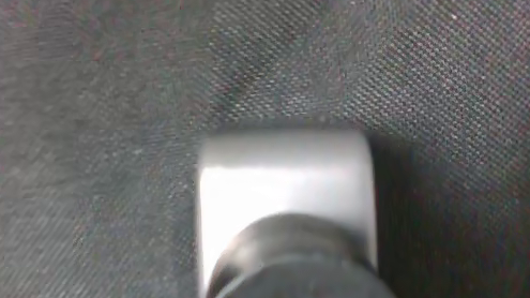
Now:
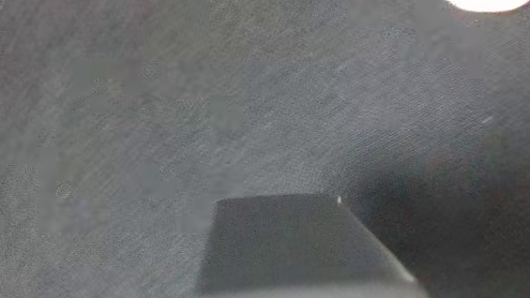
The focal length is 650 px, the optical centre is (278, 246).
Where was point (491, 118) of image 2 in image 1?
out of view
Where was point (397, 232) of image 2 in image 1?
out of view
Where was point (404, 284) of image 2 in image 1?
moved
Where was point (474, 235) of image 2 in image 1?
out of view
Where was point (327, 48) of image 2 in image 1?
out of view
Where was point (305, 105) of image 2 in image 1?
out of view
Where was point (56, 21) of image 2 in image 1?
out of view
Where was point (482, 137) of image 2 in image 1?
out of view
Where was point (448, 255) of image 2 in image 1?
out of view
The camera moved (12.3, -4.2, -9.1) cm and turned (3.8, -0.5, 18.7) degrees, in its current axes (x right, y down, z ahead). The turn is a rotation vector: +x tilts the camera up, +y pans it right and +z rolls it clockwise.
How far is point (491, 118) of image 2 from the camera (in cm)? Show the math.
Same point in image 1: out of view, so can't triangulate
Depth by eye ≈ 31.9 cm
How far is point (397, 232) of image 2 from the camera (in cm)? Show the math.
Same point in image 1: out of view, so can't triangulate
Depth by eye ≈ 32.3 cm
